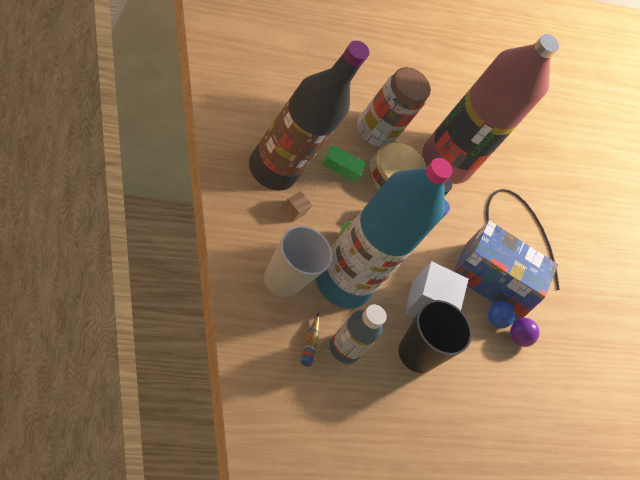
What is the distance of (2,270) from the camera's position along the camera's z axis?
2.50 metres

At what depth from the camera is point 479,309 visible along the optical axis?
2554 mm

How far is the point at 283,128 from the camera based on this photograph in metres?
2.41

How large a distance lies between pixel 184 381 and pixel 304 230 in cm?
89.9

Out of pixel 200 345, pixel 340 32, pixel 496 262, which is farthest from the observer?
pixel 200 345

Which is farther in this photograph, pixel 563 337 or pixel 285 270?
pixel 563 337

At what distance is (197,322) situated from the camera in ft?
10.79

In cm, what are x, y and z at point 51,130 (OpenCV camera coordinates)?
(-35.8, -14.6, 233.0)

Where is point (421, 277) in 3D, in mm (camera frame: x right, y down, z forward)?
(145, 53, 2494)

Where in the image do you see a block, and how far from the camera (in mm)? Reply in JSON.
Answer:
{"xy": [296, 206], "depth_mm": 2476}

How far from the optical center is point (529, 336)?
8.261 feet

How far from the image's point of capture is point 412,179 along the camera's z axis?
2.26m

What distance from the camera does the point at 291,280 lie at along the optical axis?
2.37 meters

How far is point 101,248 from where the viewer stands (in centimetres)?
206.4

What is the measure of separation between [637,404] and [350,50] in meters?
0.72

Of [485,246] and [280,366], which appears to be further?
[485,246]

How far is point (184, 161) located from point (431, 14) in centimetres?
67.6

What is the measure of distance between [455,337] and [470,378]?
0.08m
